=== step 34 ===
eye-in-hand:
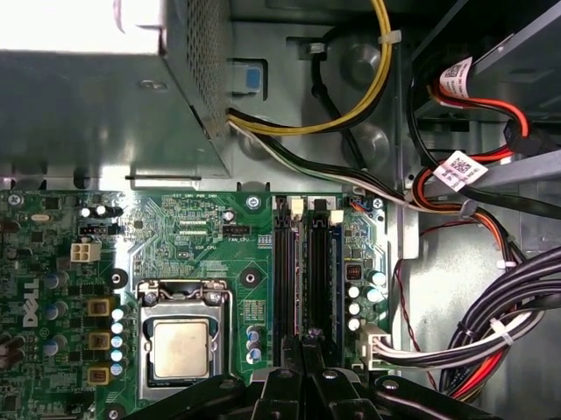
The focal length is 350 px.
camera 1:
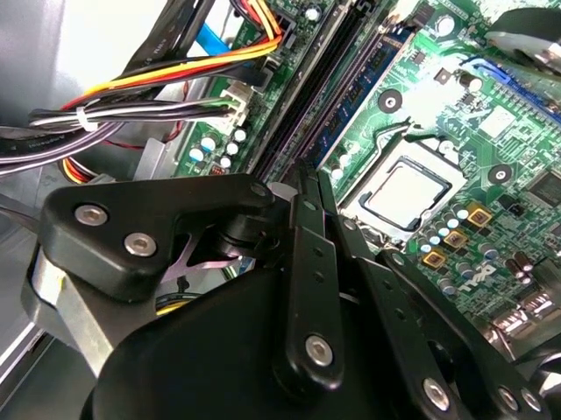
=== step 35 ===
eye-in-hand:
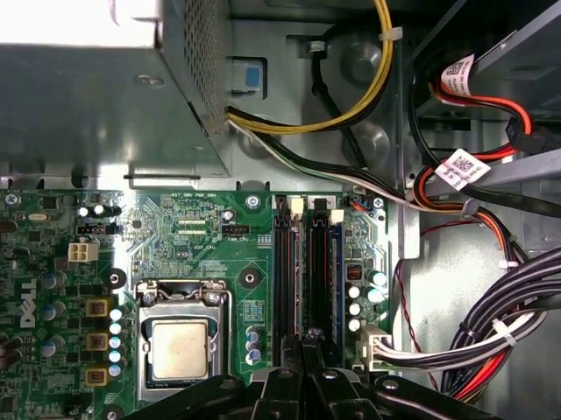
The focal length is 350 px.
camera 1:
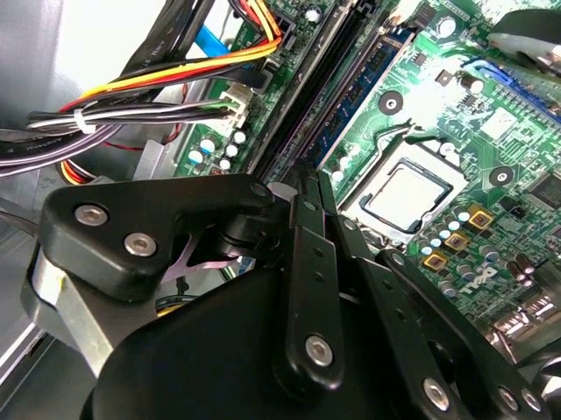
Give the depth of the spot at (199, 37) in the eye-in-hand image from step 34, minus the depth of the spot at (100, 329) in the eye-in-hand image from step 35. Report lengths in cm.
-9.4 cm

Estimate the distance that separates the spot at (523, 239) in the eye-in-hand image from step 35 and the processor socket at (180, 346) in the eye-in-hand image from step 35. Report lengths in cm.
18.3 cm

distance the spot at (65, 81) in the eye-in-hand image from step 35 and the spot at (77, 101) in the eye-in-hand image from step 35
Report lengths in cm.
1.2 cm

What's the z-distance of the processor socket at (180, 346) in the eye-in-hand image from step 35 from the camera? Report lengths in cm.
18.8 cm

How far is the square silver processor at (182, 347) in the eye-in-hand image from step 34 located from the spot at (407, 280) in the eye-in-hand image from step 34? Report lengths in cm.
14.2 cm

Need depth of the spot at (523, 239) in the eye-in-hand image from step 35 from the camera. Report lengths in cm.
16.5 cm

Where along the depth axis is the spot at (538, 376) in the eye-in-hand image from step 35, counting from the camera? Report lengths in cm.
22.6 cm

